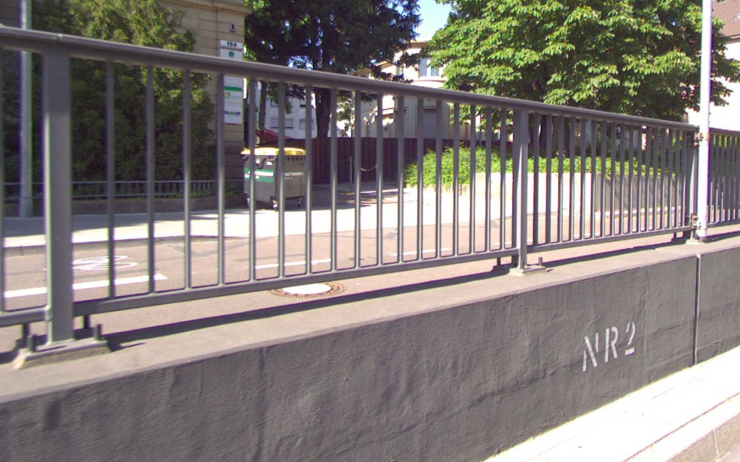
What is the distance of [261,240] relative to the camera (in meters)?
8.41

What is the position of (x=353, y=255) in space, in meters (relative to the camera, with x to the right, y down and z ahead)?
(-0.20, 0.30, 7.38)

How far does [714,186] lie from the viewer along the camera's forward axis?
4.93m

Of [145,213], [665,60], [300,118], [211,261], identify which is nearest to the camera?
[211,261]

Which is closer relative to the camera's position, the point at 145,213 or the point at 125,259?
the point at 125,259

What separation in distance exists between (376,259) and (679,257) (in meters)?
3.89

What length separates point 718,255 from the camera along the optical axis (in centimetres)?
423

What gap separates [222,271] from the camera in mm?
6248

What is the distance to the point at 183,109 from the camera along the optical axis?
11.9 m

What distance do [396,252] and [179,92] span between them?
22.3ft

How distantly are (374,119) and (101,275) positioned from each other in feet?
132

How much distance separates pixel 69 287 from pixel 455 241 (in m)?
5.29

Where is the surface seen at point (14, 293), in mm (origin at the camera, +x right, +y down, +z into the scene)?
(-3121, 520, 5233)

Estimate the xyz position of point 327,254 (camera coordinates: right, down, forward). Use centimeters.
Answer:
(-55, 29, 738)

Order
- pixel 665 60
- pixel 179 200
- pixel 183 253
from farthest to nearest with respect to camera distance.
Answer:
pixel 665 60 → pixel 179 200 → pixel 183 253

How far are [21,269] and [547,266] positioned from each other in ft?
19.4

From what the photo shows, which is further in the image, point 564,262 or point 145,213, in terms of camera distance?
point 145,213

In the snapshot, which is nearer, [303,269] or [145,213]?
[303,269]

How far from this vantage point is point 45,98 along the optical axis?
11.2 m

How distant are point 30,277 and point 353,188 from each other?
1385cm

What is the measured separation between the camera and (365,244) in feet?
27.1

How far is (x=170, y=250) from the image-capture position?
7.39 meters

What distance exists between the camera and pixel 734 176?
5162mm
